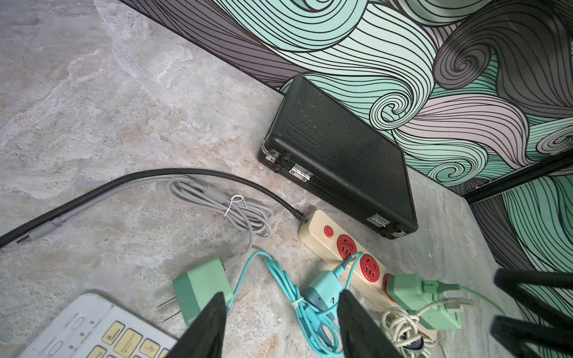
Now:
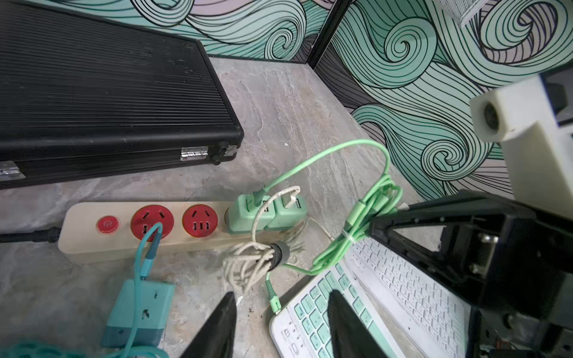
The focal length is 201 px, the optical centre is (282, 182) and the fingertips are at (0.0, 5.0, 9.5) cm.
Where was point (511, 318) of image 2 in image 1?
out of view
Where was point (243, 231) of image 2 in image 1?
[402, 303]
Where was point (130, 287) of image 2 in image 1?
[330, 277]
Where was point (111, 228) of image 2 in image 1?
[329, 235]
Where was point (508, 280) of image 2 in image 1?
out of view
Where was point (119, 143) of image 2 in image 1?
[354, 192]
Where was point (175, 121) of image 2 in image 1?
[382, 196]
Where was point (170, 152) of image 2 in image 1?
[367, 211]
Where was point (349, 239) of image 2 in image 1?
out of view
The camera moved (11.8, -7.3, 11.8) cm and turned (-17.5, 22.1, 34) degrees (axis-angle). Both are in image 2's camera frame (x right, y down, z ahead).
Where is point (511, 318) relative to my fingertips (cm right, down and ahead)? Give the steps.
Same point in image 1: out of view, so can't triangulate
Depth ≈ 11.8 cm
Right of the camera ≈ 13.5 cm
Down from the camera ≈ 7.5 cm
Offset = (right, down, depth) - fingertips = (13.5, 7.5, 11.8) - (0.0, 5.0, 9.5) = (13.5, 2.5, 2.3) cm
Would closing now pinch that exact spot? no
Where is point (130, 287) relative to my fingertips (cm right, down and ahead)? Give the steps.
Same point in image 1: (330, 277)
Lens distortion: small
Without the rotation = (330, 277) rotated by (17.5, -22.1, -34) degrees = (277, 193)
Disparity in x = 277 - 130 = 147 px
Pixels from centre = 277 - 282 = -5 px
Depth = (focal length * move right - pixels from centre * move ahead) / disparity = (201 * 11.8 - (-5) * 11.8) / 147 = (2371.8 - (-59)) / 147 = 2430.8 / 147 = 16.5 cm
Right of the camera ≈ -12.5 cm
Down from the camera ≈ 8.1 cm
Offset = (right, down, depth) - fingertips = (-12.5, 8.1, 16.5) - (0.0, 5.0, 9.5) = (-12.5, 3.1, 7.0) cm
Would closing now pinch that exact spot? no
